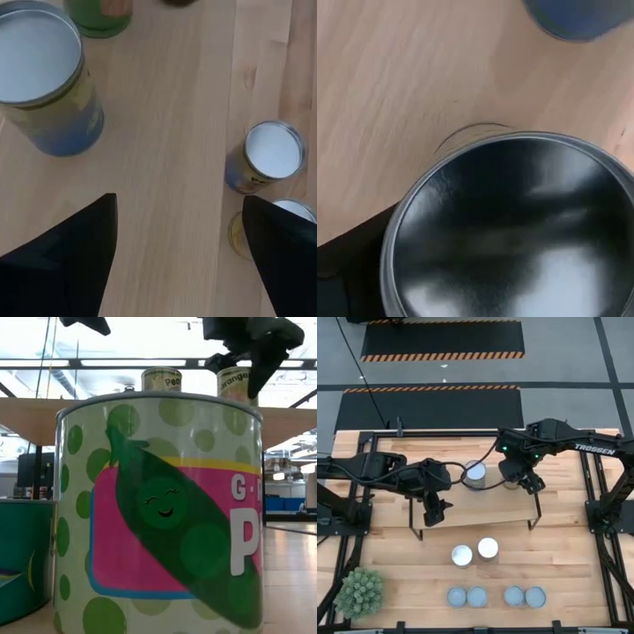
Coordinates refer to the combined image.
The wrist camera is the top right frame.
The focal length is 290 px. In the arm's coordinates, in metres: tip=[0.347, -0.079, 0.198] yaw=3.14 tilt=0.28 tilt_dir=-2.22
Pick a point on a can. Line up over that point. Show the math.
Can: at (520, 231)
Spot straight below the gripper: (506, 209)
Offset right in the picture ≈ -0.004 m
Offset up in the picture ≈ 0.004 m
Picture right, in the arm's axes = (cos(yaw), sin(yaw)) = (cos(3.14), sin(3.14)) = (-1.000, 0.002)
Picture up, in the arm's axes = (-sin(yaw), cos(yaw)) = (-0.002, -1.000)
Move = offset right × picture right + offset up × picture up = -0.004 × (-1.000, 0.002) + 0.004 × (-0.002, -1.000) = (0.004, -0.004) m
Target = tip + move = (0.347, -0.079) + (0.004, -0.004) = (0.351, -0.083) m
Length of the move = √(0.004² + (-0.004)²) = 0.006 m
Already lined up (within 0.02 m)? 0.006 < 0.02, so yes
